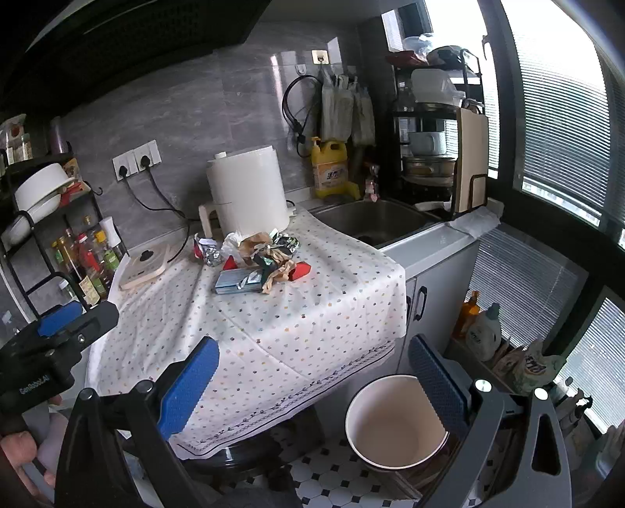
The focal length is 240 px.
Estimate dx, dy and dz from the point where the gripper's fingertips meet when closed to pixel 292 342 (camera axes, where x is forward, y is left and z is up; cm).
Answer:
(28.5, 3.7, -9.7)

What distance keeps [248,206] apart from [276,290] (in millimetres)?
267

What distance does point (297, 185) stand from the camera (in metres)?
0.912

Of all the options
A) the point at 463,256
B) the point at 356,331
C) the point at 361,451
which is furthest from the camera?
the point at 463,256

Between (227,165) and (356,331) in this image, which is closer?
(356,331)

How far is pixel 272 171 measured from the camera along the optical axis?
0.607 meters

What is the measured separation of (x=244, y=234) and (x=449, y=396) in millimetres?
644

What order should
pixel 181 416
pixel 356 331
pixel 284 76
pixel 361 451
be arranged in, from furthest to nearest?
pixel 284 76 → pixel 361 451 → pixel 356 331 → pixel 181 416

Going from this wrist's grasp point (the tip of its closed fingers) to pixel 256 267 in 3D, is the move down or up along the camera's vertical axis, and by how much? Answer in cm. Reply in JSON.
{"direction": "up", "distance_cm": 3.7}

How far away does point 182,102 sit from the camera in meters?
0.578

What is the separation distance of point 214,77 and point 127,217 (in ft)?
1.900

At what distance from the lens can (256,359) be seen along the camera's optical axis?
0.395 metres

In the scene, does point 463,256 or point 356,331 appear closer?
point 356,331

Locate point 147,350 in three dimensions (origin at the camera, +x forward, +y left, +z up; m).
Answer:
(0.370, 0.322, -0.162)

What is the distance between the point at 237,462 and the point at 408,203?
3.696ft

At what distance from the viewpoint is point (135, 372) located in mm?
326

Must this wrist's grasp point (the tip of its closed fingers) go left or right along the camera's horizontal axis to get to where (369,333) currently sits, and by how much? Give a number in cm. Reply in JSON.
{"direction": "right", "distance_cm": 12.6}

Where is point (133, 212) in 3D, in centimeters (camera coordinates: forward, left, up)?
(66.7, 63.5, 19.5)

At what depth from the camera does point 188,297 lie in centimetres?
49.8

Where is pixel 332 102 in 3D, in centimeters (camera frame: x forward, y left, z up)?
(73.2, -7.5, 60.7)

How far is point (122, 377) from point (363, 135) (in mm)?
1047

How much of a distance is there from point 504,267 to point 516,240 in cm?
12.8

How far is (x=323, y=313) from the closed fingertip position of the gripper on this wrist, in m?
0.299

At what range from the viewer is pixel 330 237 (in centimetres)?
62.3

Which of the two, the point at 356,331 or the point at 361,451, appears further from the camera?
the point at 361,451

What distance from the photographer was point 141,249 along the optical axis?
2.373 ft

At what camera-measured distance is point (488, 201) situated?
633mm
